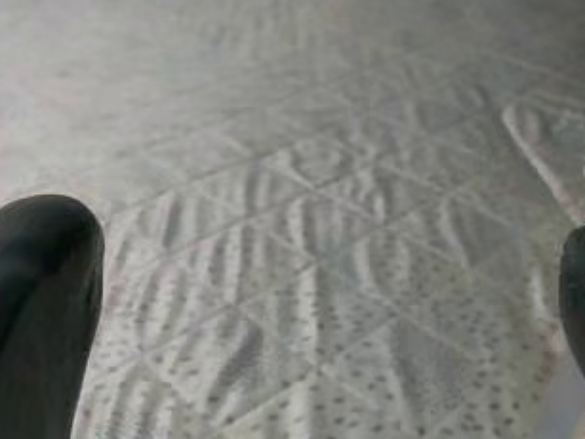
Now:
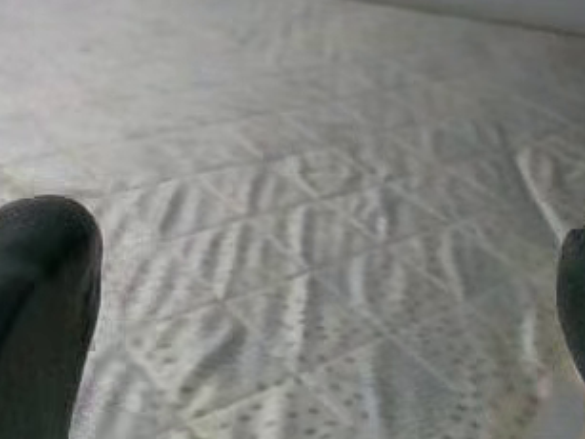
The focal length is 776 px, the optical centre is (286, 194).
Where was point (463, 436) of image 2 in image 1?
[487, 401]
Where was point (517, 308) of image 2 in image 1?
[522, 267]
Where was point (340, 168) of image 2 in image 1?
[330, 155]
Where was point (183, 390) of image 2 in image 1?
[210, 399]
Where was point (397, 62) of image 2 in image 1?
[371, 37]
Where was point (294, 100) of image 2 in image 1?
[275, 92]
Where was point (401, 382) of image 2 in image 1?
[419, 358]
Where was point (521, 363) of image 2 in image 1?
[533, 322]
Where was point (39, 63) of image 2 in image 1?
[19, 95]
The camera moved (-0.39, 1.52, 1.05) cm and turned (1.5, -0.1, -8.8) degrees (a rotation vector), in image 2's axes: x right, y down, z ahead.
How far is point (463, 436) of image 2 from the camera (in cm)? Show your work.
Match in image 1: (487, 401)
Lens distortion: small
Corrected for the turn = (487, 401) rotated by (-1.5, 0.1, 8.8) degrees = (454, 452)
Parallax in y = 452 - 436 = 16 px
Pixels from centre = 452 - 194 = 258 px
Depth = (focal length * move down - pixels from centre * move ahead) / parallax = (776 * 1.52 - 258 * 1.05) / 16 = (1179.52 - 270.9) / 16 = 908.62 / 16 = 56.8 cm
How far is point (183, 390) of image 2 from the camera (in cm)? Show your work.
Match in image 1: (210, 399)
Lens distortion: small
Corrected for the turn = (210, 399) rotated by (-1.5, 0.1, 8.8) degrees = (179, 407)
Parallax in y = 407 - 390 = 17 px
Pixels from centre = 407 - 194 = 213 px
Depth = (focal length * move down - pixels from centre * move ahead) / parallax = (776 * 1.52 - 213 * 1.05) / 17 = (1179.52 - 223.65) / 17 = 955.87 / 17 = 56.2 cm
